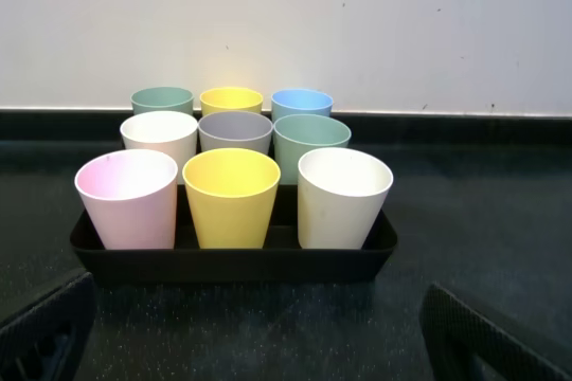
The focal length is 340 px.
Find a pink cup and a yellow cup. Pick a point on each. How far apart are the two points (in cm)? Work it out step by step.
Pink cup: pixel (126, 184), depth ≈ 28.1 cm
Yellow cup: pixel (232, 175), depth ≈ 29.4 cm
Offset across the image ≈ 8.7 cm
Depth offset = 29.4 - 28.1 = 1.3 cm
Total distance = sqrt(offset across the image^2 + depth offset^2) = sqrt(8.7^2 + 1.3^2) = 8.8 cm
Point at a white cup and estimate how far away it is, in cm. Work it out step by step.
Location: (345, 180)
Edge pixels: (345, 148), (345, 248)
Size in pixels = 248 - 148 = 100 px
True size ≈ 8.3 cm
Distance = focal length * true size / size in pixels = 340 * 8.3 / 100 = 28.2 cm
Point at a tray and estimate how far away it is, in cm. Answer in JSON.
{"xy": [282, 262], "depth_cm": 26.4}
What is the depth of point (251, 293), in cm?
27.6
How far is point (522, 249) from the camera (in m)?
0.33
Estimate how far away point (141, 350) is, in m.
0.23
